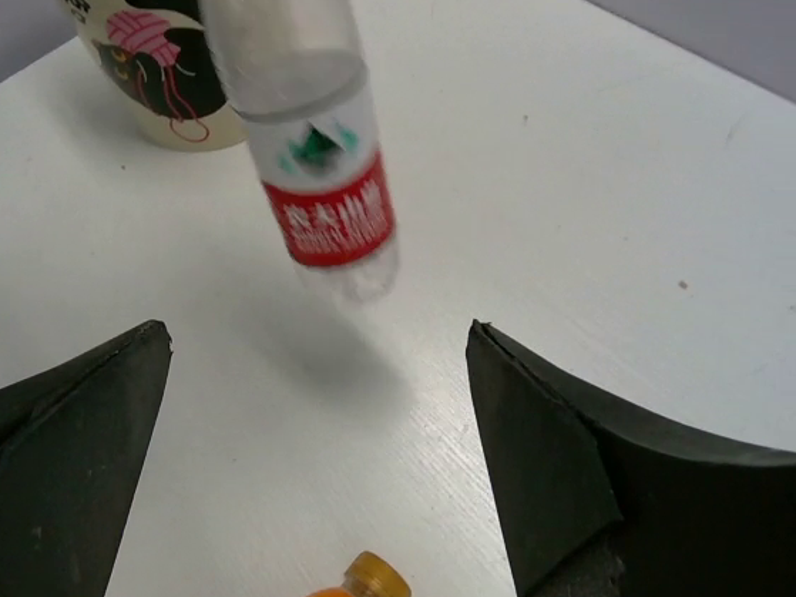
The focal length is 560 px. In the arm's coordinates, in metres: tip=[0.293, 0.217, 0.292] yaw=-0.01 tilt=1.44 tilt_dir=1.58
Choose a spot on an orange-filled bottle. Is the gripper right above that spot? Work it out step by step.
Orange-filled bottle: pixel (373, 584)
Going straight down, the gripper lands at: (391, 507)
Gap right in the picture ≈ -0.011 m
Gap up in the picture ≈ -0.048 m
Picture right, in the arm's axes = (cos(yaw), sin(yaw)) = (cos(-0.01), sin(-0.01)) = (1.000, -0.010)
Picture up, in the arm's axes = (-sin(yaw), cos(yaw)) = (0.010, 1.000)
Move = gap right · picture right + gap up · picture up = -0.011 · (1.000, -0.010) + (-0.048) · (0.010, 1.000) = (-0.011, -0.048) m
Goal = tip + move = (0.293, 0.217) + (-0.011, -0.048) = (0.282, 0.169) m
Length of the move = √((-0.011)² + (-0.048)²) = 0.049 m
Lined up (within 0.02 m)? 0.049 ≥ 0.02, so no
